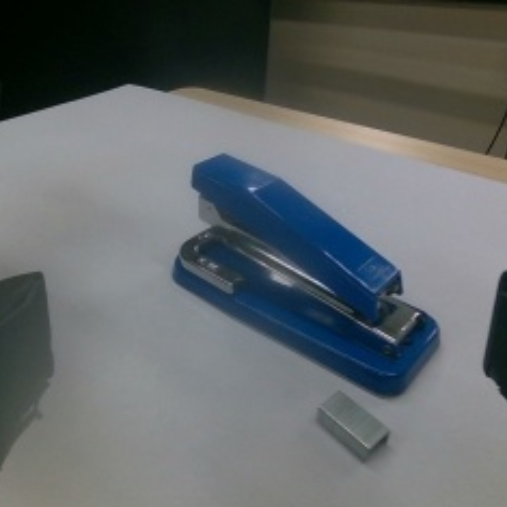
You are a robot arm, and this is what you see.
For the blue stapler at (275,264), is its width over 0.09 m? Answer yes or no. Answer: no
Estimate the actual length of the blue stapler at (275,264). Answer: 5.1 in
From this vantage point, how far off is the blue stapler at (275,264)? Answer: 8.8 in
